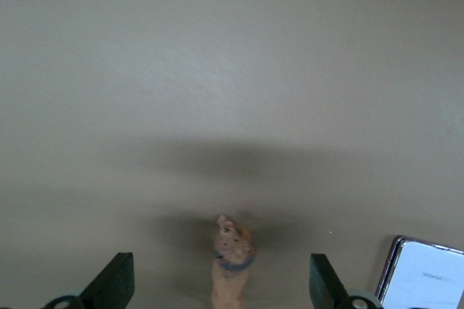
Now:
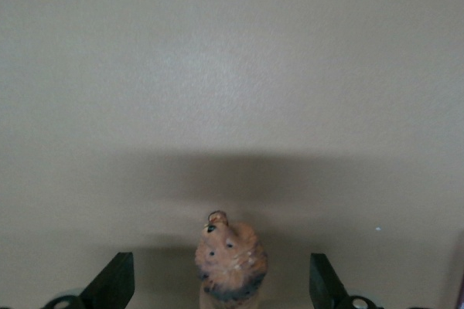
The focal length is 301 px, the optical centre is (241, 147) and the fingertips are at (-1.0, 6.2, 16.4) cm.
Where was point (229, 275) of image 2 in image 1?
[235, 257]
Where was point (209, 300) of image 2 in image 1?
[220, 271]
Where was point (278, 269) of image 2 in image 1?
[262, 256]
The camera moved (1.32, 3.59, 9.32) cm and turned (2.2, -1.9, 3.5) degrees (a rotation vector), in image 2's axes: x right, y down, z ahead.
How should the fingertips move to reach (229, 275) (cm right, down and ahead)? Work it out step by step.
Same point in image 1: (235, 257)
Lens distortion: small
Corrected for the turn = (235, 257) rotated by (-2.2, 1.9, -3.5) degrees = (252, 270)
Disparity in x = 252 − 229 = 23 px
Pixels from centre = 252 − 241 = 11 px
Depth = (focal length × move right − pixels from centre × move ahead) / disparity = (301 × 1.32 − 11 × 9.32) / 23 = (397.32 − 102.52) / 23 = 294.8 / 23 = 12.8 cm
Right of the camera = (x − centre x) × depth / focal length = (229 − 241) × 12.8 / 301 = -0.5 cm
Down from the camera = (y − centre y) × depth / focal length = (275 − 147) × 12.8 / 301 = 5.4 cm
From the fingertips = (right, down, depth) − fingertips = (-0.5, 5.4, 12.8) − (-1.0, 6.2, 16.4) = (0.5, -0.8, -3.6) cm
Would closing now pinch that exact spot? maybe
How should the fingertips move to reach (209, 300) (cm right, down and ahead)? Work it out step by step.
Same point in image 1: (220, 271)
Lens distortion: small
Corrected for the turn = (220, 271) rotated by (-2.2, 1.9, -3.5) degrees = (238, 285)
Disparity in x = 238 − 209 = 29 px
Pixels from centre = 238 − 241 = -3 px
Depth = (focal length × move right − pixels from centre × move ahead) / disparity = (301 × 1.32 − (-3) × 9.32) / 29 = (397.32 − (-27.96)) / 29 = 425.28 / 29 = 14.7 cm
Right of the camera = (x − centre x) × depth / focal length = (209 − 241) × 14.7 / 301 = -1.6 cm
Down from the camera = (y − centre y) × depth / focal length = (300 − 147) × 14.7 / 301 = 7.5 cm
From the fingertips = (right, down, depth) − fingertips = (-1.6, 7.5, 14.7) − (-1.0, 6.2, 16.4) = (-0.6, 1.3, -1.7) cm
Would closing now pinch that exact spot? maybe
